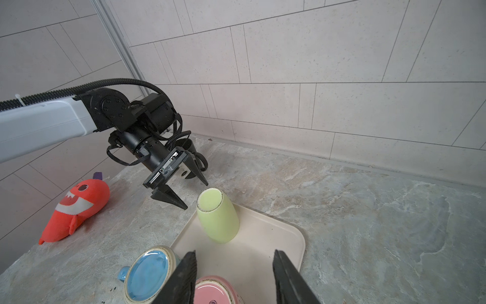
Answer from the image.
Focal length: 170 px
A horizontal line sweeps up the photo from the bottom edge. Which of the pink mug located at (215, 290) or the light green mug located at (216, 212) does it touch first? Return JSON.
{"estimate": "the pink mug"}
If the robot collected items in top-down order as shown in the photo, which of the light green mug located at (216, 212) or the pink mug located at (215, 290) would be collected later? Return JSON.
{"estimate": "the pink mug"}
